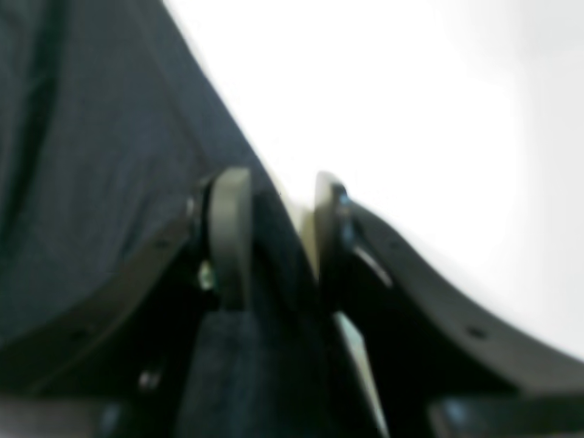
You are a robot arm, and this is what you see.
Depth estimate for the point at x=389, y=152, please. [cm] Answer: The camera is 13.3 cm from the point at x=389, y=152.
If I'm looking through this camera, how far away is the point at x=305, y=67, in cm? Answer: It's about 14.7 cm away.
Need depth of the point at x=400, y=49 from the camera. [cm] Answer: Close to 14.2 cm.
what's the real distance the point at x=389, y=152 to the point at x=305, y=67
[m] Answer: Close to 0.054 m.
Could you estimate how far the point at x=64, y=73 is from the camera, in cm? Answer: Maybe 15.6 cm.
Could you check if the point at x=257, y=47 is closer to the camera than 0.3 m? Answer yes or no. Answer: Yes.
